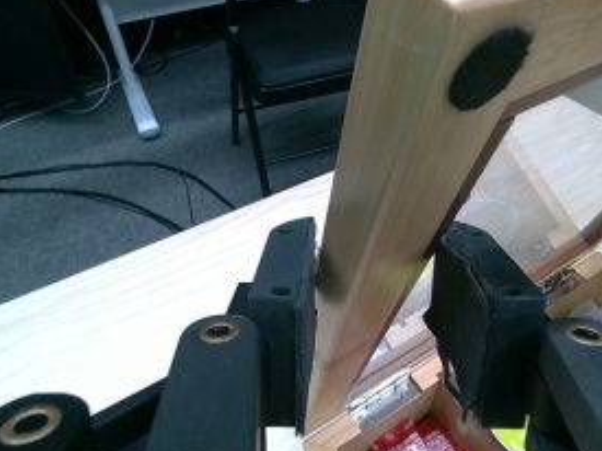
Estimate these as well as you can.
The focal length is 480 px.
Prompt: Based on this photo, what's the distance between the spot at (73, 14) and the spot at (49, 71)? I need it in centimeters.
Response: Close to 28.4 cm.

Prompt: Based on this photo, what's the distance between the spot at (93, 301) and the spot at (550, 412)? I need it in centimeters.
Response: Close to 38.5 cm.

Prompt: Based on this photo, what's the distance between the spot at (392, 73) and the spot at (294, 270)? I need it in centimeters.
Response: Close to 3.9 cm.

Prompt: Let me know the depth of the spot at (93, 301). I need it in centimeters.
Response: The spot at (93, 301) sits about 39.4 cm away.

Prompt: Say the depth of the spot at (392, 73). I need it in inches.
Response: Approximately 2.4 in.

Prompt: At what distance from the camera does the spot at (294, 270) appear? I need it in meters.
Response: About 0.086 m from the camera.

